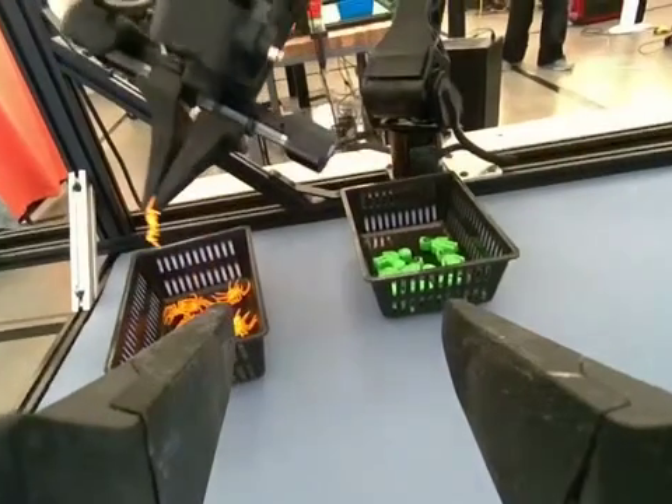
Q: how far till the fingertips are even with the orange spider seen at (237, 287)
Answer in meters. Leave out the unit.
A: 0.291
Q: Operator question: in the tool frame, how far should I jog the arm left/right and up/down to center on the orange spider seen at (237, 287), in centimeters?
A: left: 6.4, down: 12.8
